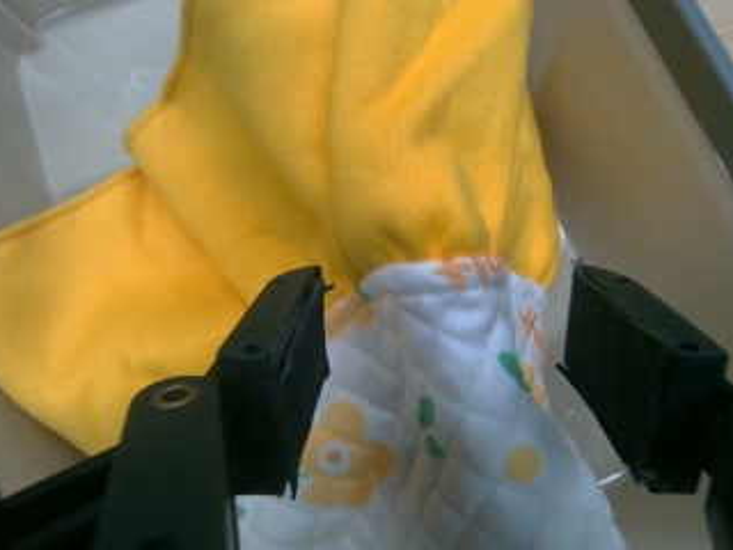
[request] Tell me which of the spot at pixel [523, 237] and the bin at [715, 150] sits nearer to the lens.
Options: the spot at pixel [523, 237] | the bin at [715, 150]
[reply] the bin at [715, 150]
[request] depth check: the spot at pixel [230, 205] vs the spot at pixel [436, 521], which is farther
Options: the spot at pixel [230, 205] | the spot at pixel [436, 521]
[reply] the spot at pixel [230, 205]
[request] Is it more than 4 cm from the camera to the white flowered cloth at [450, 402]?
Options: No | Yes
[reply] Yes
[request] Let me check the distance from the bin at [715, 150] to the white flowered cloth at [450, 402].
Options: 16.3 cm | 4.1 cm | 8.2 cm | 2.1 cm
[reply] 8.2 cm
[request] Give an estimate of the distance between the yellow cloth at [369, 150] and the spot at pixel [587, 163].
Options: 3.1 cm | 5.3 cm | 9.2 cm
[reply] 9.2 cm
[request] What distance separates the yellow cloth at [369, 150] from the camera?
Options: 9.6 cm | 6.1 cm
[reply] 9.6 cm
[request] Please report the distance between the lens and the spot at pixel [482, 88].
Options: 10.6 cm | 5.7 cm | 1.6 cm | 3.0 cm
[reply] 10.6 cm
